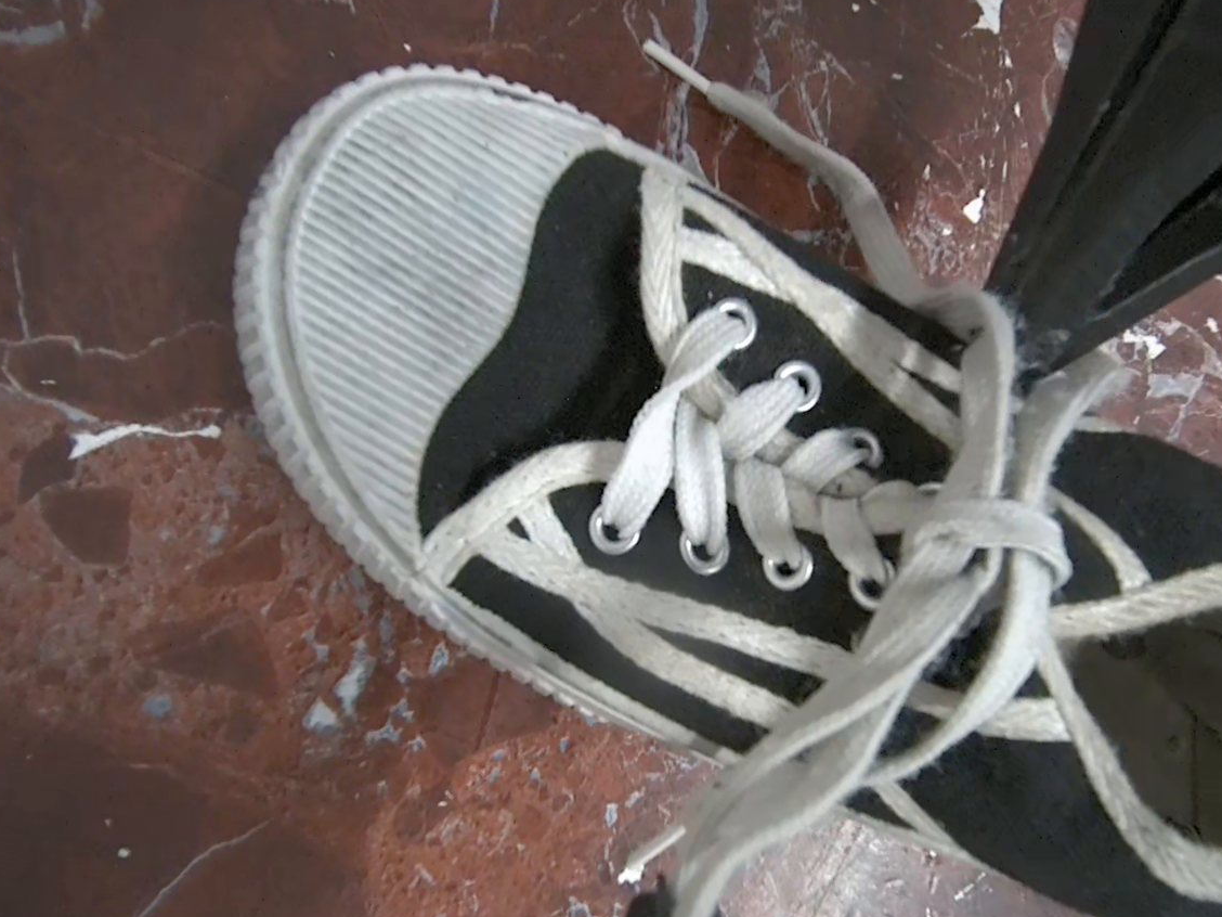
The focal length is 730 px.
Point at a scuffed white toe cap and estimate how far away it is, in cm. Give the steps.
Pixel: (389, 231)
Endpoints: (289, 474), (482, 77)
Apparent size = √((482 - 289)² + (474 - 77)²) = 441 px
Physical size ≈ 7.2 cm
Depth = focal length × physical size / apparent size = 730 × 7.2 / 441 = 11.9 cm
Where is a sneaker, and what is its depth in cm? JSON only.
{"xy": [692, 465], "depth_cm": 12.6}
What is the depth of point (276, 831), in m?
0.149
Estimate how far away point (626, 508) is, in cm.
12.5
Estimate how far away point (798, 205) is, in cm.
17.7
